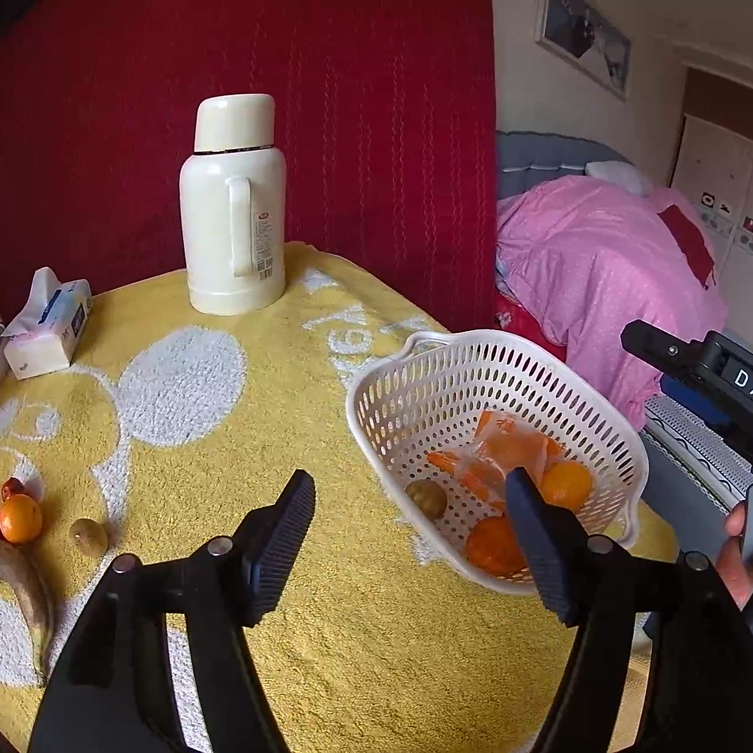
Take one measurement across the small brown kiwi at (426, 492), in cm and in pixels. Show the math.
Physical span ≈ 2.8 cm
Opposite edges: (415, 480), (444, 512)
Span in pixels = √((444 − 415)² + (512 − 480)²) = 43 px
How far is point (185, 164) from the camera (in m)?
0.266
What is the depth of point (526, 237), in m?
1.217
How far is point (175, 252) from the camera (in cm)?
67.2
